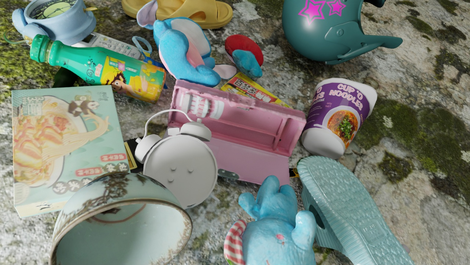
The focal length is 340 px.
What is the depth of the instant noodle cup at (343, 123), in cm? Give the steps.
Edges: (349, 80), (327, 157)
Real span ≈ 15.4 cm
Span in the image = sqrt((349 - 327)^2 + (157 - 80)^2) = 80 px
Distance from the camera = focal length * real span / span in the image = 340 * 15.4 / 80 = 65.5 cm
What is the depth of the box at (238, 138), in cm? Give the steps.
Edges: (170, 107), (297, 140)
Real span ≈ 22.0 cm
Span in the image = sqrt((297 - 170)^2 + (140 - 107)^2) = 131 px
Distance from the camera = focal length * real span / span in the image = 340 * 22.0 / 131 = 57.1 cm
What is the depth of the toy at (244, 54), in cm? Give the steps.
Edges: (228, 36), (261, 76)
Real span ≈ 11.1 cm
Span in the image = sqrt((261 - 228)^2 + (76 - 36)^2) = 52 px
Distance from the camera = focal length * real span / span in the image = 340 * 11.1 / 52 = 72.6 cm
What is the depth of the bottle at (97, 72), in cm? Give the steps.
Edges: (31, 44), (164, 86)
Real span ≈ 23.8 cm
Span in the image = sqrt((164 - 31)^2 + (86 - 44)^2) = 139 px
Distance from the camera = focal length * real span / span in the image = 340 * 23.8 / 139 = 58.2 cm
